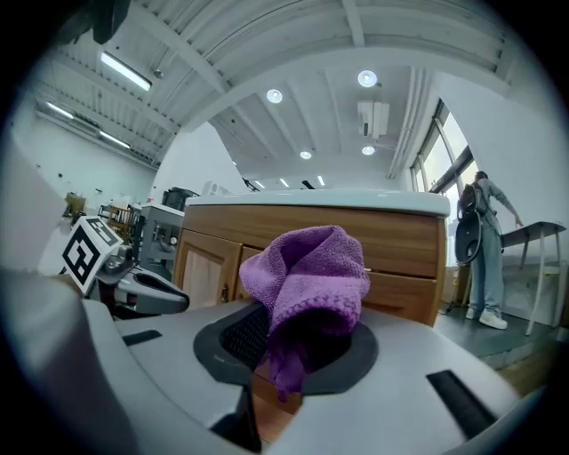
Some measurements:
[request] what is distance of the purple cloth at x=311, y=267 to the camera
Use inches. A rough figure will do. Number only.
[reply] 3
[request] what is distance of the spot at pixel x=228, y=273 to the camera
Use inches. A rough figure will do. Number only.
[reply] 9
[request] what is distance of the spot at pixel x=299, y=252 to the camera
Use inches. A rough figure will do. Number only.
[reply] 4
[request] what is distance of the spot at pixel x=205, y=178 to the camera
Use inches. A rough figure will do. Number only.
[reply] 132
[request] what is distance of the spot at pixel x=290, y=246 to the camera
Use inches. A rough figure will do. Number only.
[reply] 4
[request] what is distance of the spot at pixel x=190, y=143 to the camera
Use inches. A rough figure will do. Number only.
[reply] 101
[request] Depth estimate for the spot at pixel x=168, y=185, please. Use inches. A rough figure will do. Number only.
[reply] 91
